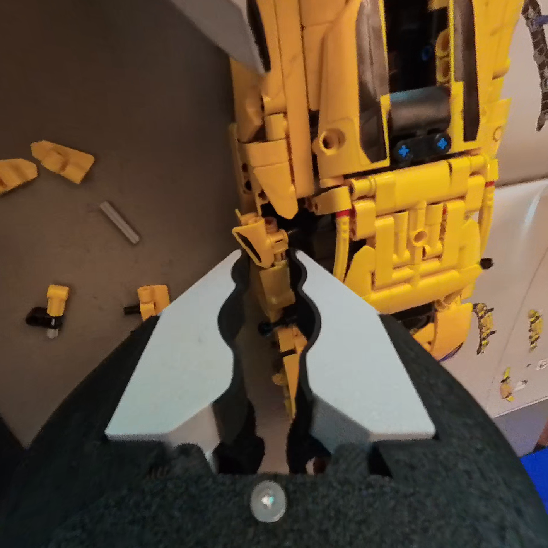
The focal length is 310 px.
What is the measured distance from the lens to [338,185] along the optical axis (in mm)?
121

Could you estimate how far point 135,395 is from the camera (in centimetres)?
7.0

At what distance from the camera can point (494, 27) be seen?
122mm

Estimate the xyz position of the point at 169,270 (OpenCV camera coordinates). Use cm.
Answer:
(-5.9, -0.1, 17.5)

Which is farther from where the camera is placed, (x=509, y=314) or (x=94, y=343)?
(x=509, y=314)

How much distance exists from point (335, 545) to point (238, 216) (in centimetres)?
11.8

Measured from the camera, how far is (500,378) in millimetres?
305

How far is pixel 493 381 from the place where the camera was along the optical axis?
304mm

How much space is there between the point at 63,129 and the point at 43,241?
53 mm

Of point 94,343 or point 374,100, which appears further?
point 94,343

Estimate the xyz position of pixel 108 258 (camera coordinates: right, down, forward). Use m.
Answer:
(-0.087, -0.007, 0.163)

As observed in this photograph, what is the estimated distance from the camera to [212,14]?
3.32 inches

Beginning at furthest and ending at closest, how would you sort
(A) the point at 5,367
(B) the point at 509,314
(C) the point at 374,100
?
(B) the point at 509,314
(A) the point at 5,367
(C) the point at 374,100

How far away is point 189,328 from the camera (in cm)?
8.9

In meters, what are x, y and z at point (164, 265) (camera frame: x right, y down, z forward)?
(-0.061, -0.004, 0.173)

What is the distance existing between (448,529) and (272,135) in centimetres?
11.8

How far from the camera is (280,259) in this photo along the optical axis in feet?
0.47

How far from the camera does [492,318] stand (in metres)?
0.26

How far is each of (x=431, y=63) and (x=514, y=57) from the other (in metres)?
0.09

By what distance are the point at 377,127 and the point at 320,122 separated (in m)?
0.02

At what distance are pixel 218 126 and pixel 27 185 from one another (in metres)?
0.09

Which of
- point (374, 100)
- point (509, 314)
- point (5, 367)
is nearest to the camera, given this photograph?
point (374, 100)
